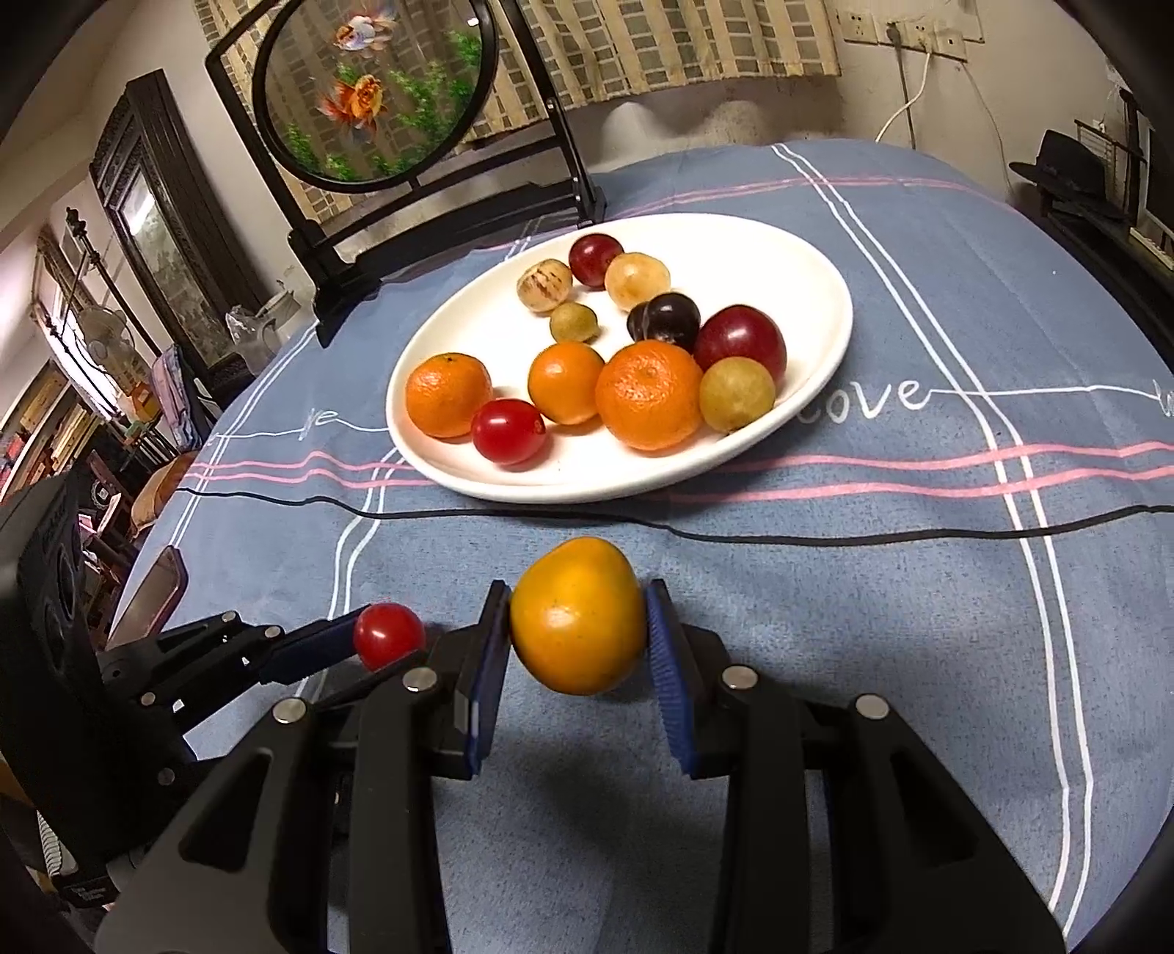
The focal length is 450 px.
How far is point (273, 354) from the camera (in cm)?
85.9
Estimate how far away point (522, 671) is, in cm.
15.0
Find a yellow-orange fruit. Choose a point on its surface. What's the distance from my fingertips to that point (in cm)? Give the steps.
Where the fingertips would meet: at (585, 604), depth ≈ 12.9 cm
Yellow-orange fruit: at (578, 615), depth ≈ 10.0 cm
Ahead = object depth - fingertip depth = 10.0 - 12.9 = -2.9 cm
Right of the fingertips ≈ -0.2 cm
Down from the fingertips ≈ -0.6 cm
Distance = √(ahead² + right² + down²) = √((-2.9)² + (-0.2)² + (-0.6)²) = 3.0 cm
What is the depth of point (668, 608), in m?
0.105
